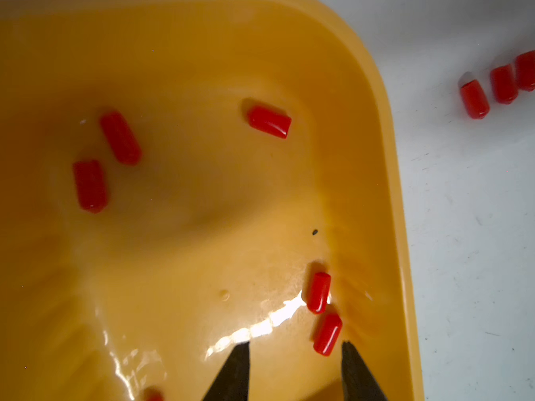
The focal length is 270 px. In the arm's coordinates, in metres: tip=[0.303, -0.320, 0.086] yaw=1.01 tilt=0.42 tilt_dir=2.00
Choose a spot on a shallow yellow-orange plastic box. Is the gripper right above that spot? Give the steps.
Shallow yellow-orange plastic box: at (77, 311)
Spot straight below the gripper: (268, 279)
Gap right in the picture ≈ -0.100 m
Gap up in the picture ≈ -0.006 m
Picture right, in the arm's axes = (cos(yaw), sin(yaw)) = (cos(1.01), sin(1.01)) = (0.532, 0.847)
Picture up, in the arm's axes = (-sin(yaw), cos(yaw)) = (-0.847, 0.532)
Move = gap right × picture right + gap up × picture up = -0.100 × (0.532, 0.847) + (-0.006) × (-0.847, 0.532) = (-0.048, -0.088) m
Goal = tip + move = (0.303, -0.320) + (-0.048, -0.088) = (0.255, -0.408) m
Distance to move = √((-0.048)² + (-0.088)²) = 0.100 m
Lined up (within 0.02 m)? 0.100 ≥ 0.02, so no
